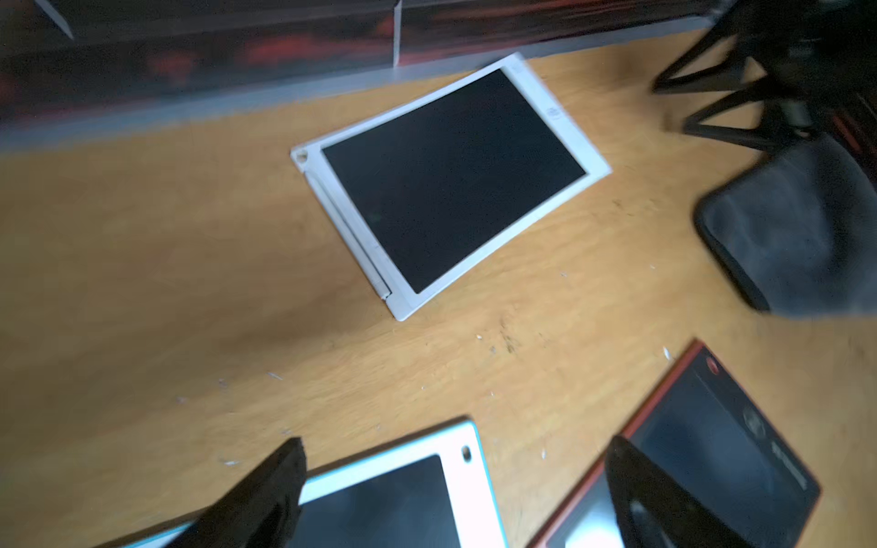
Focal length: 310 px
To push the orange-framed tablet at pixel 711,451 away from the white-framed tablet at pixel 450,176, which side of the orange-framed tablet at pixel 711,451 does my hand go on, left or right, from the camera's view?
left
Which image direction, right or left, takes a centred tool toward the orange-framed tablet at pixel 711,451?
right
